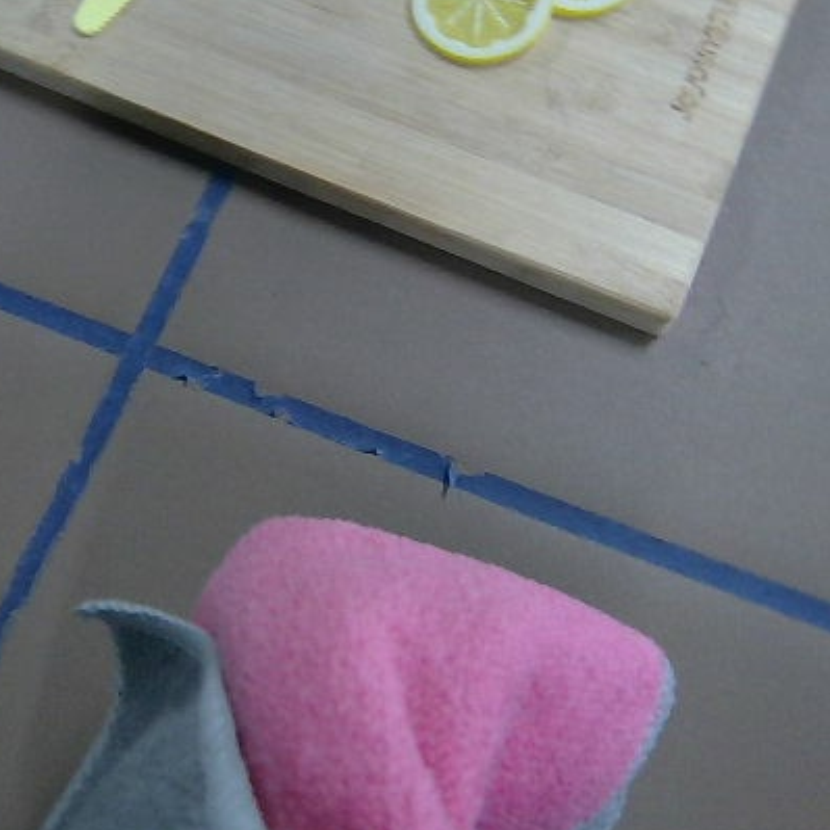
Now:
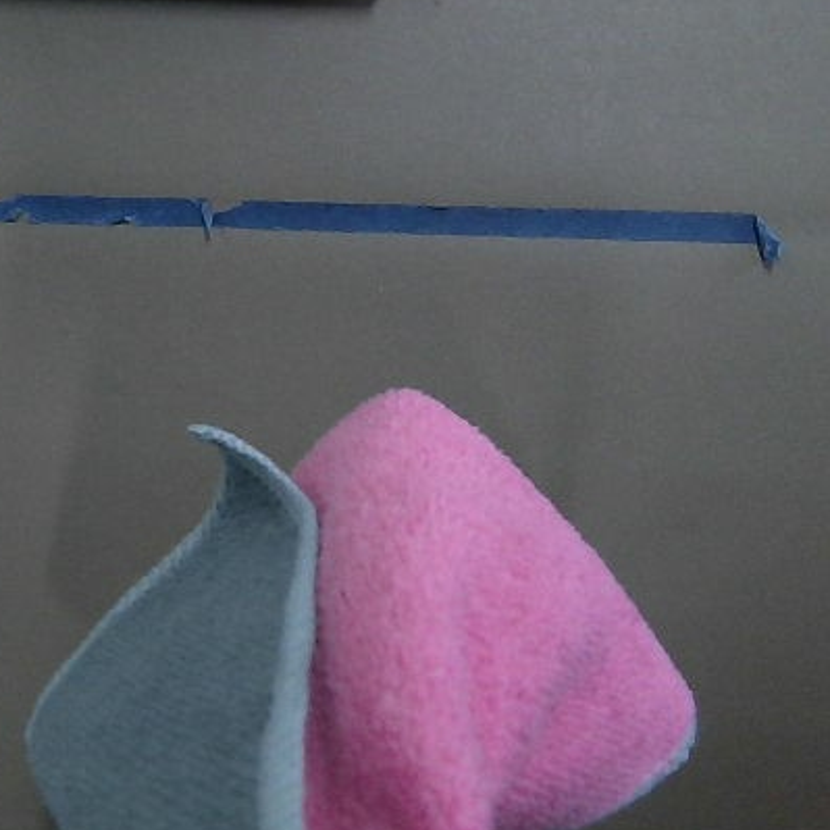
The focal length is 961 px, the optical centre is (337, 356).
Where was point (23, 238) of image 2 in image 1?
[278, 434]
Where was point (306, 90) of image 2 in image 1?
[571, 397]
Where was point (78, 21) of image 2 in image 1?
[388, 269]
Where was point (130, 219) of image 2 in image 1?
[379, 452]
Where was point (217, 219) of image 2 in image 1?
[459, 480]
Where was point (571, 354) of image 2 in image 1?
[752, 724]
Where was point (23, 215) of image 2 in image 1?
[285, 414]
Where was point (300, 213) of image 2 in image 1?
[535, 502]
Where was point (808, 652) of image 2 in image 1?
out of view
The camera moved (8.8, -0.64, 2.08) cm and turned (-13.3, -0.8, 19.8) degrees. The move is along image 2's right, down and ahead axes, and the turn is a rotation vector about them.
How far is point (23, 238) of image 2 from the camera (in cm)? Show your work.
Match in image 1: (278, 434)
Lens distortion: small
Without the rotation = (278, 434) rotated by (13.3, 0.8, -19.8) degrees = (283, 227)
Shift in x = 283 - 23 = 260 px
Pixels from centre = 283 - 337 = -54 px
Depth = (focal length * move right - pixels from centre * move ahead) / shift = (961 * 8.8 - (-54) * 2.08) / 260 = (8456.8 - (-112.32)) / 260 = 8569.12 / 260 = 33.0 cm
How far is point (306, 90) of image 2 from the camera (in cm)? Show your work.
Match in image 1: (571, 397)
Lens distortion: small
Without the rotation = (571, 397) rotated by (13.3, 0.8, -19.8) degrees = (553, 88)
Shift in x = 553 - 306 = 247 px
Pixels from centre = 553 - 337 = 216 px
Depth = (focal length * move right - pixels from centre * move ahead) / shift = (961 * 8.8 - 216 * 2.08) / 247 = (8456.8 - 449.28) / 247 = 8007.52 / 247 = 32.4 cm
